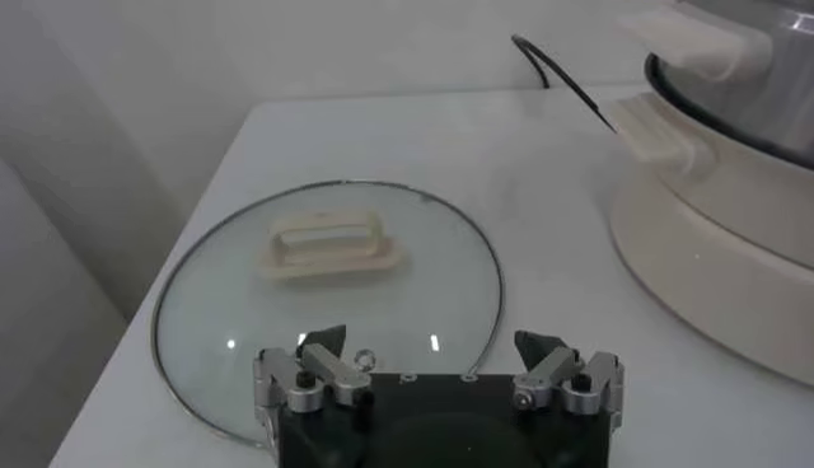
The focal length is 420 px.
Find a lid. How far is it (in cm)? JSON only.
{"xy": [374, 261], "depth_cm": 32.1}
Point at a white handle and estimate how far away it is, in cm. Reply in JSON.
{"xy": [668, 148], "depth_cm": 25.4}
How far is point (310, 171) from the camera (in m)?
0.48
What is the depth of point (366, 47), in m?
0.58
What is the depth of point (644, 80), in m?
0.65
